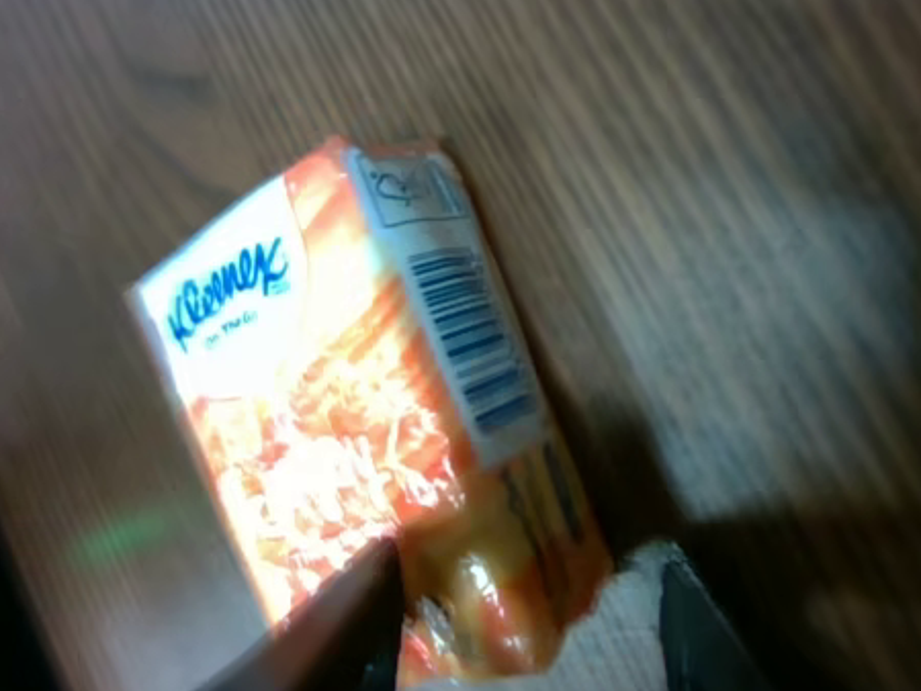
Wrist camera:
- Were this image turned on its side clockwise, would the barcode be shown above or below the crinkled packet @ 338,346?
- Below
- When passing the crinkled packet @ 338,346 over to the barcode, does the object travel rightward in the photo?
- Yes
